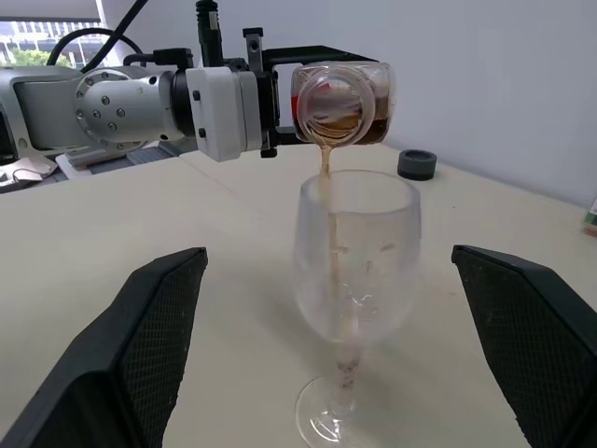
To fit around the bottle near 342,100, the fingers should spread 6 centimeters.
